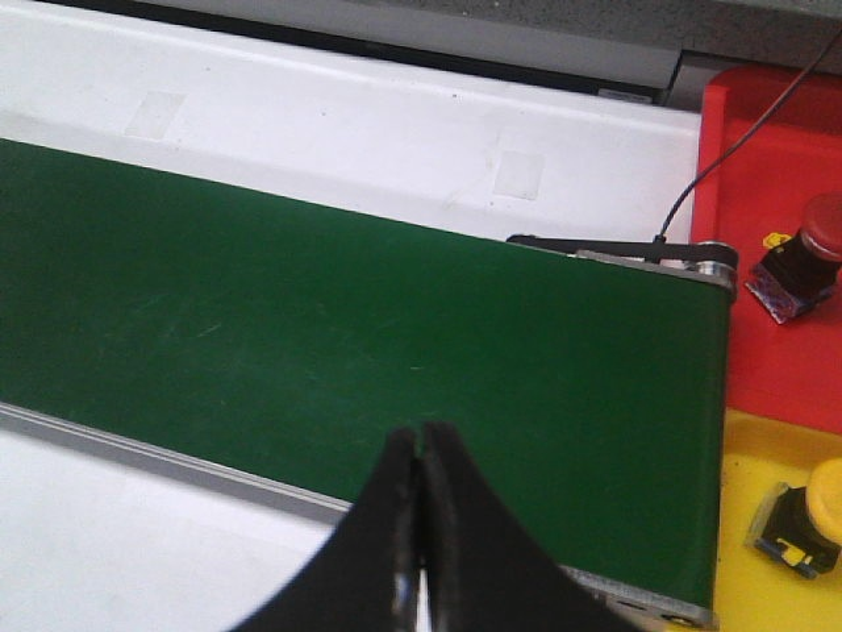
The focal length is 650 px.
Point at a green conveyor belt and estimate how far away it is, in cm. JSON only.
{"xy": [238, 328], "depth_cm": 31.9}
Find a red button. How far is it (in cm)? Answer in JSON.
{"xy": [822, 211], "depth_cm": 33.3}
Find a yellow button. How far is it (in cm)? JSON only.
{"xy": [825, 479], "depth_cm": 26.8}
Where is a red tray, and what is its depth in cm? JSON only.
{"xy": [784, 374], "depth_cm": 36.9}
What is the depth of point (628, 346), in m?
0.306
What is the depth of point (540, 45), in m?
0.474
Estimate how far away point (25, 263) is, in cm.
34.3
